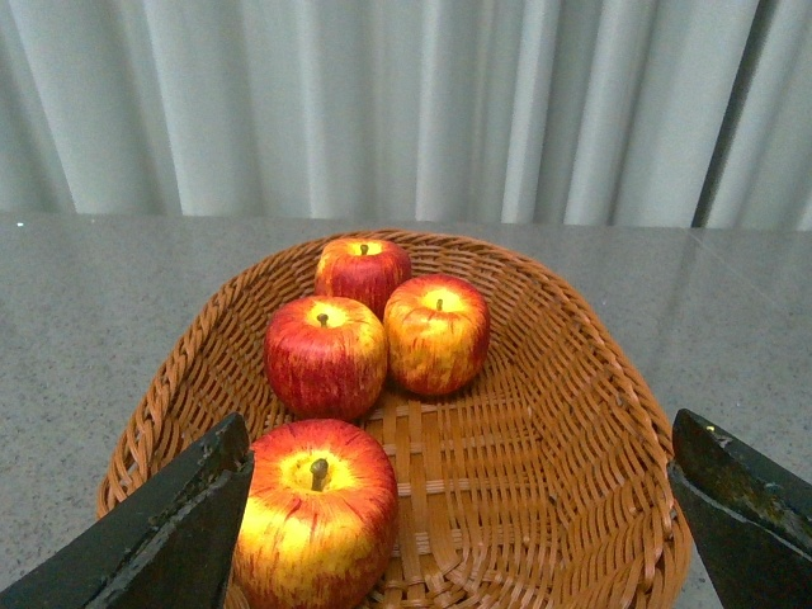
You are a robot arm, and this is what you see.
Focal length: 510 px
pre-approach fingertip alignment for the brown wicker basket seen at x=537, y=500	Right 2.3 in, down 5.4 in.
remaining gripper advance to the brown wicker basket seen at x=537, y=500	3.7 in.
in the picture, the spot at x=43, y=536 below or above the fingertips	Below.
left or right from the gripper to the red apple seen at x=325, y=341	Left.
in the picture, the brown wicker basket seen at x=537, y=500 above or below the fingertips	Below.
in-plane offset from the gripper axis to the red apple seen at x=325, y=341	Left 2.0 in, down 3.0 in.
